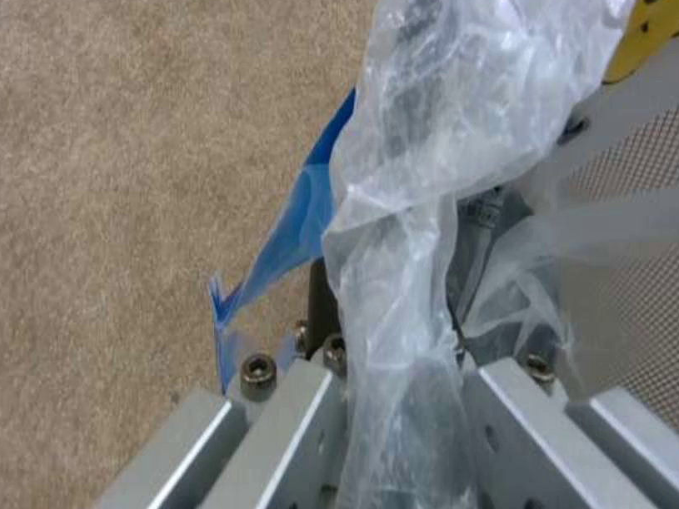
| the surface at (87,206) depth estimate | 31.8 cm. |
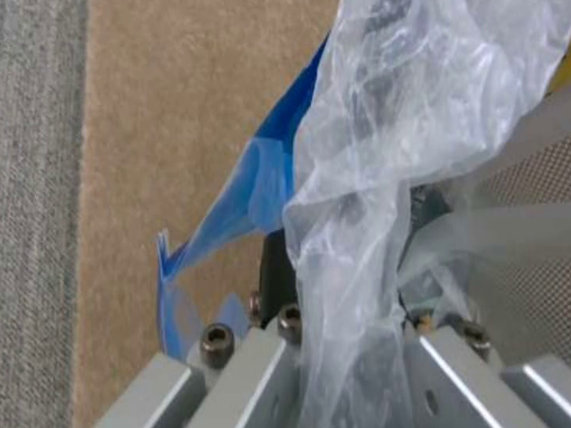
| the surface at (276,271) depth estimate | 12.5 cm. |
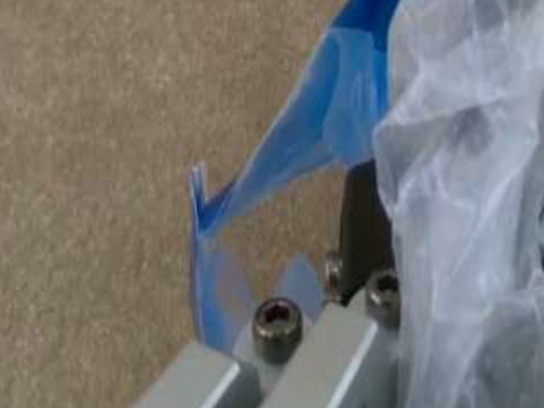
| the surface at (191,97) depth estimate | 39.6 cm. |
